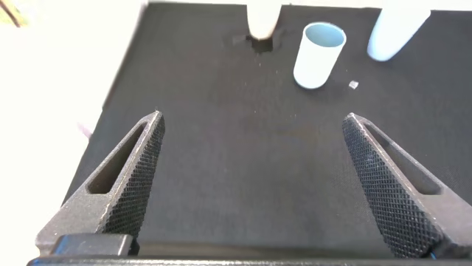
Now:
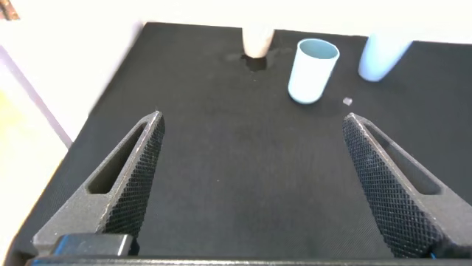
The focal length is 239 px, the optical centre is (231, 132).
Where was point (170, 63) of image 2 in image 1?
[176, 49]
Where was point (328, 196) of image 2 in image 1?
[327, 184]
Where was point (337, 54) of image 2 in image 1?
[343, 40]
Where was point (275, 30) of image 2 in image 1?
[282, 6]
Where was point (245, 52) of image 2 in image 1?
[250, 33]
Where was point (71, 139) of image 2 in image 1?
[90, 130]
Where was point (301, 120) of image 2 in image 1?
[305, 107]
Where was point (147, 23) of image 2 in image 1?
[151, 3]
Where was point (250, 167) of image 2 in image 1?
[254, 157]
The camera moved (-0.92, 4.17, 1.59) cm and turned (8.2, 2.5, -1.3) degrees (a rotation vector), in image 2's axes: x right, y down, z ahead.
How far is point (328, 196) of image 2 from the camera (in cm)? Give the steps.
In image 1: (327, 184)
Lens distortion: small
Without the rotation = (327, 184) rotated by (-8.2, -2.5, 1.3) degrees = (317, 222)
Disparity in y = 222 − 196 = 26 px
Pixels from centre = 222 − 132 = 90 px
Depth = (focal length × move down − pixels from centre × move ahead) / disparity = (239 × 4.17 − 90 × 1.59) / 26 = (996.63 − 143.1) / 26 = 853.53 / 26 = 32.8 cm
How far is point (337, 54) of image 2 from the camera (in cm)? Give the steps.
In image 1: (343, 40)
Lens distortion: small
Without the rotation = (343, 40) rotated by (-8.2, -2.5, 1.3) degrees = (328, 81)
Disparity in y = 81 − 54 = 27 px
Pixels from centre = 81 − 132 = -51 px
Depth = (focal length × move down − pixels from centre × move ahead) / disparity = (239 × 4.17 − (-51) × 1.59) / 27 = (996.63 − (-81.09)) / 27 = 1077.72 / 27 = 39.9 cm
